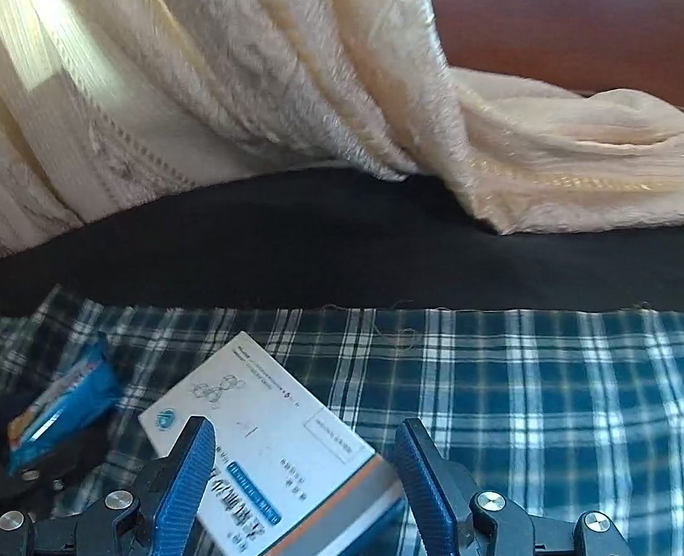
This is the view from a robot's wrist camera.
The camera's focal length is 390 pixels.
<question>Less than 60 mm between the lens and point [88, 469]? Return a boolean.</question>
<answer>False</answer>
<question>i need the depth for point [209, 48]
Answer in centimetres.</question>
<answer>14.6 cm.</answer>
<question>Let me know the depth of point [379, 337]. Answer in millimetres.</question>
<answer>179 mm.</answer>
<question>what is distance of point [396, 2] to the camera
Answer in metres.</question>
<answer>0.134 m.</answer>
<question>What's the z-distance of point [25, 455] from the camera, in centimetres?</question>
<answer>13.1 cm.</answer>
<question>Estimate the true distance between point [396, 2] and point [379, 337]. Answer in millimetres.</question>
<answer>153 mm.</answer>
